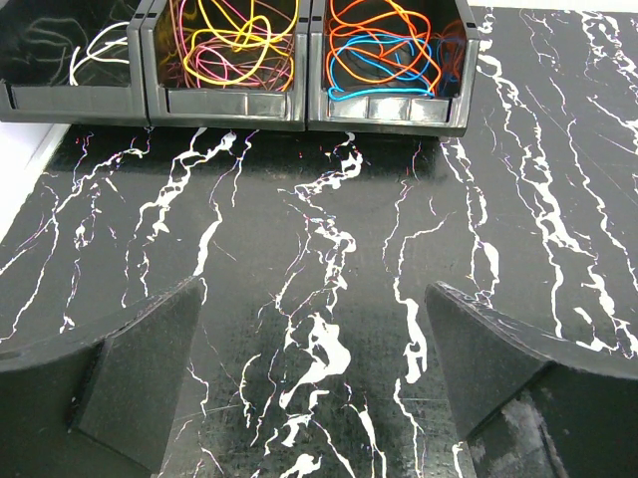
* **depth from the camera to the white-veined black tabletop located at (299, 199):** 294 millimeters.
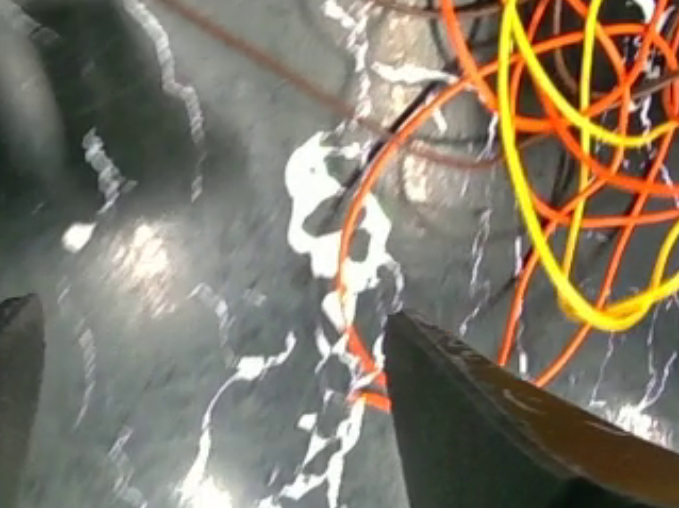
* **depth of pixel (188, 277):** 193 millimeters.
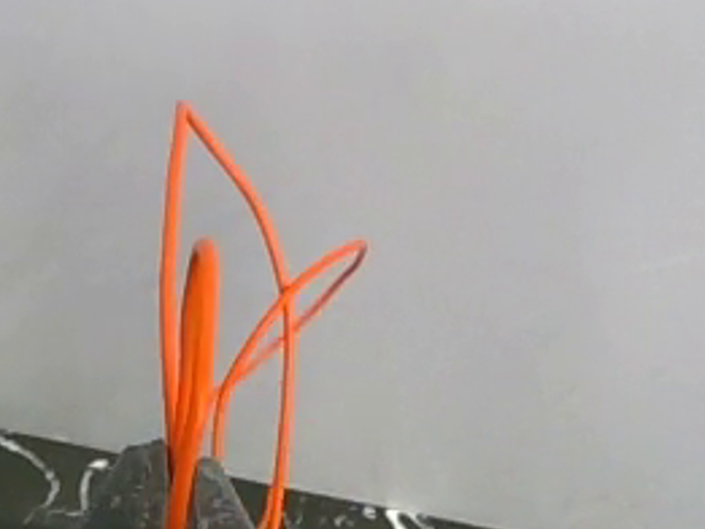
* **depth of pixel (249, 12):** 257 millimeters.
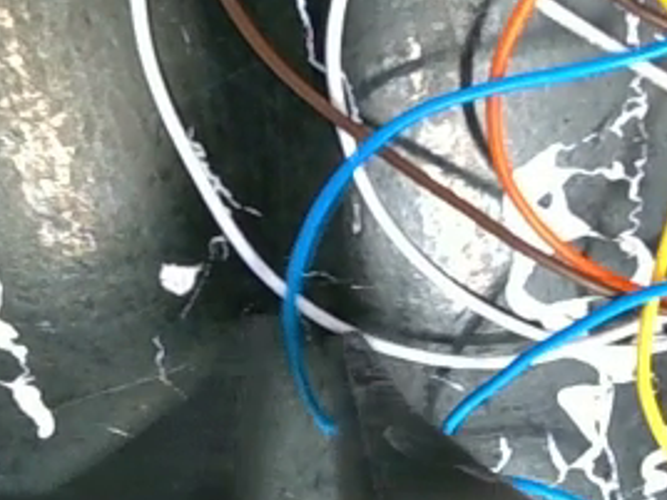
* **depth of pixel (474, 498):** 83 millimeters.
